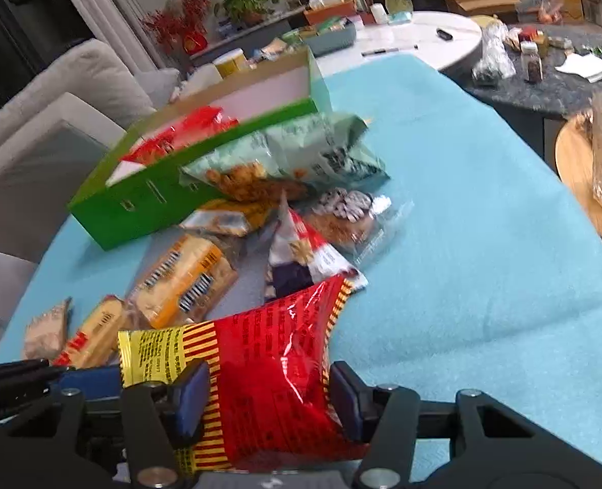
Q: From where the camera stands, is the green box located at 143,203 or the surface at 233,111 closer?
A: Closer: the green box located at 143,203
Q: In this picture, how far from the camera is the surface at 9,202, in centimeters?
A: It's about 62.2 cm away.
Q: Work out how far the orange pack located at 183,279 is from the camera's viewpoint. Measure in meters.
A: 0.238 m or so.
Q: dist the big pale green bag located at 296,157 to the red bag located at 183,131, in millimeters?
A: Estimated: 211 mm.
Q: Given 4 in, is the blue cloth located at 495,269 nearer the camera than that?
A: no
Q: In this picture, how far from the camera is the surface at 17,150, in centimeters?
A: 52.7 cm or so.
